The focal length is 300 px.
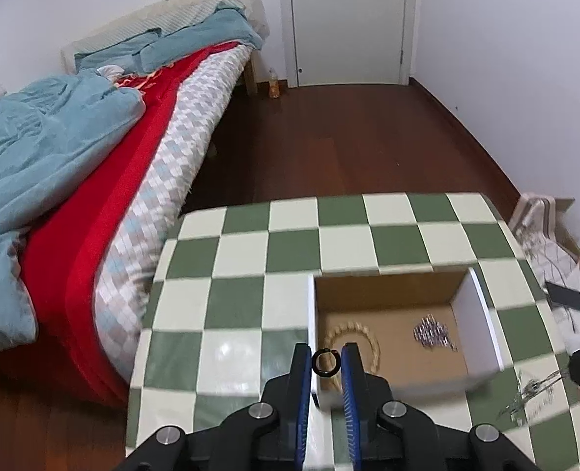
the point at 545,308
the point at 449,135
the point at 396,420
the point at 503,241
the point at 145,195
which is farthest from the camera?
the point at 449,135

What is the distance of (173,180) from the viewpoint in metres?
0.606

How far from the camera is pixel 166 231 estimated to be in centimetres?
53.7

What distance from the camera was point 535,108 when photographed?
80.0cm

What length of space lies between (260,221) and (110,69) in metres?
1.769

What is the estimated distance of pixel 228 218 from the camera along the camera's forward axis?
0.486 meters

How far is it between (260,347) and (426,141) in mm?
1492

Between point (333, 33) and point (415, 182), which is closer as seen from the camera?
point (415, 182)

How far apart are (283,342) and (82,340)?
0.320 meters

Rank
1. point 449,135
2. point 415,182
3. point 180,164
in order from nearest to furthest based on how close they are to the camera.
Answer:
point 180,164 < point 415,182 < point 449,135

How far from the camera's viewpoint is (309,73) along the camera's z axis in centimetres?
204.0

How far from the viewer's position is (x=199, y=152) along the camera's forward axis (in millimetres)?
733

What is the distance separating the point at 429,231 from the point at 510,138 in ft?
3.391

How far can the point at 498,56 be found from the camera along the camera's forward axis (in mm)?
937

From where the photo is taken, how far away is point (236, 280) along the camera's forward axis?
1.304ft

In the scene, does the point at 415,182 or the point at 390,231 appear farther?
the point at 415,182

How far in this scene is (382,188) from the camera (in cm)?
119.1

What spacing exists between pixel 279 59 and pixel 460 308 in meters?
2.162

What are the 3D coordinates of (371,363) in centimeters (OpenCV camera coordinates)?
(8.7, 13.7, 29.5)

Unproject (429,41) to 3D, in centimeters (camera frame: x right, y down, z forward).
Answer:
(87.6, -134.8, 157.0)

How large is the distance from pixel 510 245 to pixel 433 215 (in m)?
0.139

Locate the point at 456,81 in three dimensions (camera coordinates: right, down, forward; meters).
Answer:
(0.910, -0.924, 1.374)

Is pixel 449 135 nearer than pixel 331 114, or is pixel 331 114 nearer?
pixel 449 135
